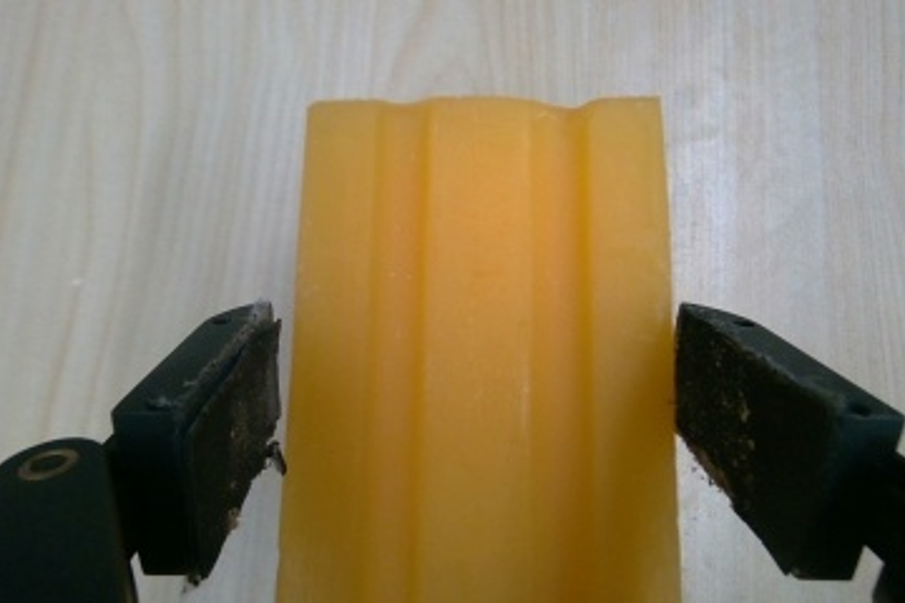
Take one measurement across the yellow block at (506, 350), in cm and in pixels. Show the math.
True span ≈ 6.3 cm
Endpoints: (295, 350), (672, 350)
Span in the image = 672 − 295 = 377 px
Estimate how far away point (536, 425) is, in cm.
10.1
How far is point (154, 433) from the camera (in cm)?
6.4
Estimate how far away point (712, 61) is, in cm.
19.7
